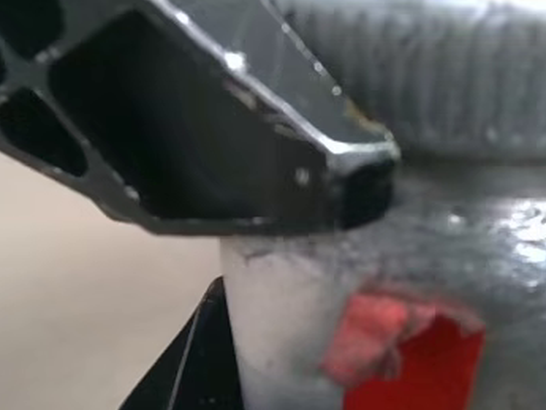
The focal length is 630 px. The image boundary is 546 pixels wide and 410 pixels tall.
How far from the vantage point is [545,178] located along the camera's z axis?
0.165 ft

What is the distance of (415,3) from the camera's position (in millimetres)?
50

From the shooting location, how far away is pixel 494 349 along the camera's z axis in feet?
0.164

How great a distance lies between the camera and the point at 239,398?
0.064 m

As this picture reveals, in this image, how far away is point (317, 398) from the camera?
0.177ft

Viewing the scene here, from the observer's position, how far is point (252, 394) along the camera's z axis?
60 millimetres

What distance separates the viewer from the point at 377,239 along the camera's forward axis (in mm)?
52

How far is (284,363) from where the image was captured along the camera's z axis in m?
0.055

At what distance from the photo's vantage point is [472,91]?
5.0 cm
